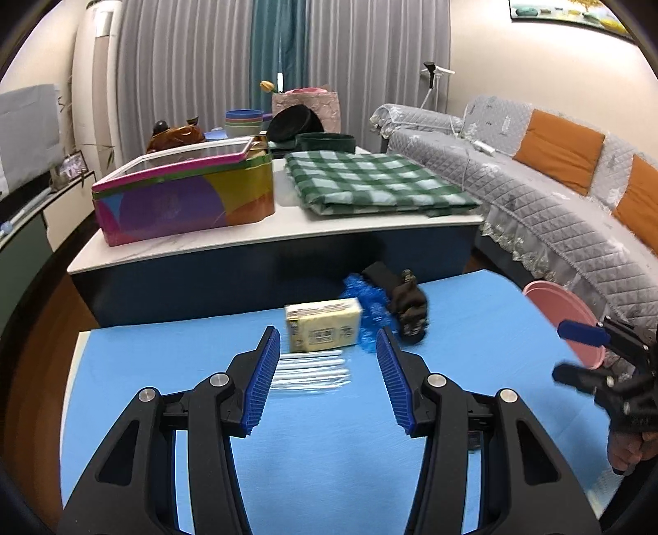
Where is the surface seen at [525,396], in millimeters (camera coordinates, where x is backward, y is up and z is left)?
(-197, -146, -225)

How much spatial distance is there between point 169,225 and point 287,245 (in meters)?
0.142

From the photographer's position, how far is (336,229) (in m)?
0.268

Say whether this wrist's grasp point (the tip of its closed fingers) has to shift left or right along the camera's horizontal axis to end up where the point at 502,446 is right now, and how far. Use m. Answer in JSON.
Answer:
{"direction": "right", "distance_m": 0.048}

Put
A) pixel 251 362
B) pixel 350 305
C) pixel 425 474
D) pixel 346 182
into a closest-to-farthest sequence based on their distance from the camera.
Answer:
pixel 425 474 → pixel 251 362 → pixel 350 305 → pixel 346 182

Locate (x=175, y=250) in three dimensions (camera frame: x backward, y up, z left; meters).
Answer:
(-0.230, 0.019, 0.161)

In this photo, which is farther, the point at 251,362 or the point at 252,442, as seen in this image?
the point at 252,442

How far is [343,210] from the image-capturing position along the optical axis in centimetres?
28.2

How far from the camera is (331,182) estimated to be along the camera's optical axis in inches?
12.74

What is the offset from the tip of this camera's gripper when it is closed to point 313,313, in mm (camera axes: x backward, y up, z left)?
(-104, -8, 14)

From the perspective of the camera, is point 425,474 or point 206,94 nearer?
point 425,474

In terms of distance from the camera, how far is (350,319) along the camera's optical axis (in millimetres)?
241

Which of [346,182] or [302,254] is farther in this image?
[346,182]

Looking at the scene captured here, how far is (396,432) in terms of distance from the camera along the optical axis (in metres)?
0.186

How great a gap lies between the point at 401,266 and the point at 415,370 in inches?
9.92

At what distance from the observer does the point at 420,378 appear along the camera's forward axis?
0.258 ft

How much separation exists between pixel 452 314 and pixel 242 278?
0.872 feet

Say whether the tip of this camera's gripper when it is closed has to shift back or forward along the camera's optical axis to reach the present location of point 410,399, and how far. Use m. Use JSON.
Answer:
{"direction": "back", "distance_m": 0.061}

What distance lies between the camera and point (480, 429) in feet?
0.198

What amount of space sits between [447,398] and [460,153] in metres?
1.156

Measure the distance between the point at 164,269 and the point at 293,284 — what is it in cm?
15.1

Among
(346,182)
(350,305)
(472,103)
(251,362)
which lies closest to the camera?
(251,362)

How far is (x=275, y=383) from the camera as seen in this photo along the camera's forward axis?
0.726 feet

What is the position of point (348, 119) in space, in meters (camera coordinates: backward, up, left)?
(-1.830, 1.233, -0.162)

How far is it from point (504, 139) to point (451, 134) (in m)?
0.427

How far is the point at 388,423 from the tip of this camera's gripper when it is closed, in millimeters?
134

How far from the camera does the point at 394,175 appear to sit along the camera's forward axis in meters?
0.405
